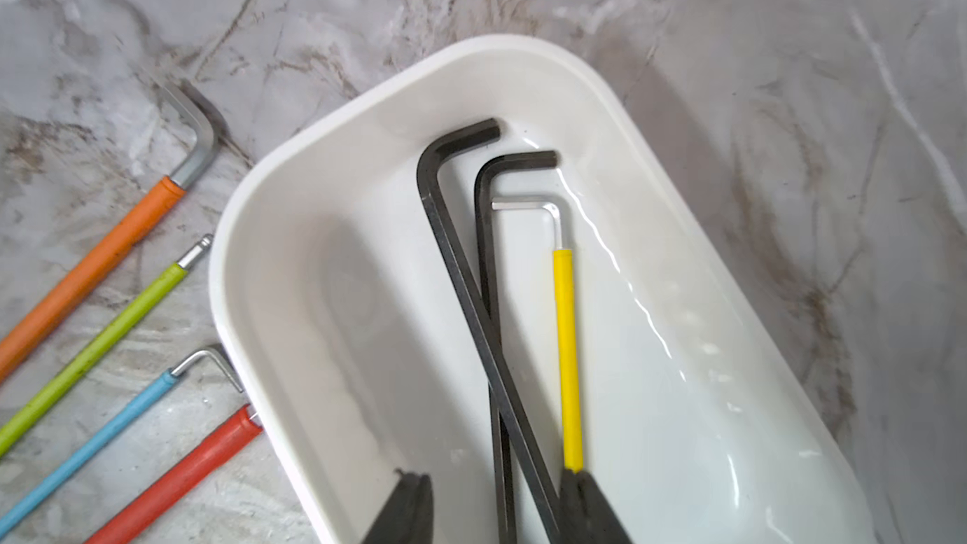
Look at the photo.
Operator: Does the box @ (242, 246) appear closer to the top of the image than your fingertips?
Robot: yes
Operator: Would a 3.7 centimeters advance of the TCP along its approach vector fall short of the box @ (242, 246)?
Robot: yes
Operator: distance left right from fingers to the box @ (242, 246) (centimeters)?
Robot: left by 9.5 centimeters
